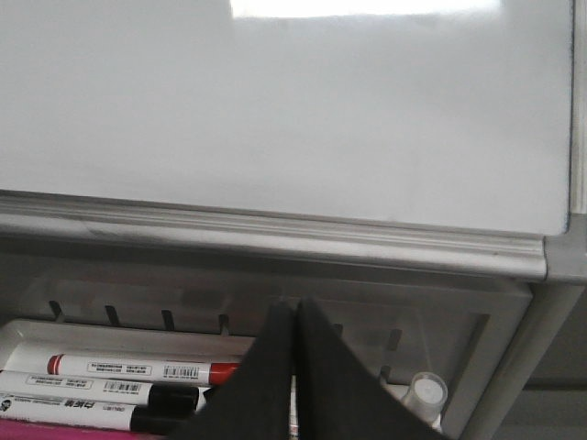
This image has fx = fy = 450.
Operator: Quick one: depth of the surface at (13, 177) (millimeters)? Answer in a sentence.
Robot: From the viewpoint of this photo, the surface at (13, 177) is 219 millimeters away.
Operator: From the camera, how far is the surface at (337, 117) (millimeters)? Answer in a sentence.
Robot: Along the camera's viewing axis, the surface at (337, 117) is 220 millimeters out.
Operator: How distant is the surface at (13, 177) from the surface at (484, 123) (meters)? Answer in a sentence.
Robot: In the real scene, the surface at (484, 123) and the surface at (13, 177) are separated by 0.230 meters, point to point.
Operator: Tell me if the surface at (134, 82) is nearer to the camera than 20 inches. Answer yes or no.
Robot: Yes
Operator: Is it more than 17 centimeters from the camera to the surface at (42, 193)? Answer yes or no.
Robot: Yes
